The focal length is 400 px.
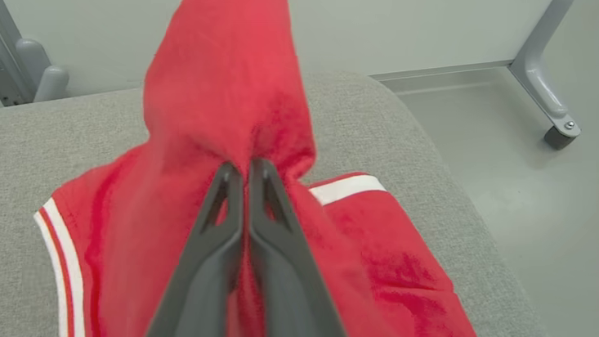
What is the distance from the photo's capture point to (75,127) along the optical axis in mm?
324

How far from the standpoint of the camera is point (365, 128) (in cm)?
38.2

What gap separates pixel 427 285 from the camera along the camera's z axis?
265 millimetres

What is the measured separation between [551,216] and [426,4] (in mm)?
448

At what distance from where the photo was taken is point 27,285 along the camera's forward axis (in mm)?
237

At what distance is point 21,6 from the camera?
1.560ft

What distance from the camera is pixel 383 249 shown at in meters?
0.27

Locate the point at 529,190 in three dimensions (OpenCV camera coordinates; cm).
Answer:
(43.6, 4.1, 85.0)

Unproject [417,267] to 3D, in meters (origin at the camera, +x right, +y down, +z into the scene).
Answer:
(0.071, 0.061, 0.268)

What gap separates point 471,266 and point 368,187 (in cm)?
8.9

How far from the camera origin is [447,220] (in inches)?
12.86

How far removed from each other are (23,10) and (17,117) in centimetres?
25.4

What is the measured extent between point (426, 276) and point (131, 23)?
20.10 inches

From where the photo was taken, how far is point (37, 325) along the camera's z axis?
227 millimetres

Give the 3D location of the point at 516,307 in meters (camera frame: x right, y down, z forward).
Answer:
(0.140, 0.091, 0.293)

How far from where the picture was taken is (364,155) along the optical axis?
1.169 ft

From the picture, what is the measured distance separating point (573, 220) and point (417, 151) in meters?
0.61

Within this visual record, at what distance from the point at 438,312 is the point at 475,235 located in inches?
3.51
